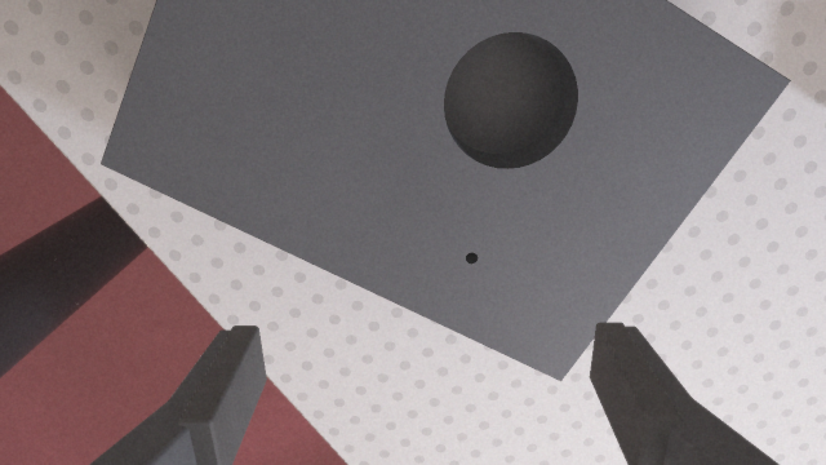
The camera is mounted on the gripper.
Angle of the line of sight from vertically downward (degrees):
21
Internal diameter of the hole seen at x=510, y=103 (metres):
0.05
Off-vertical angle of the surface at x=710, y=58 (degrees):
90
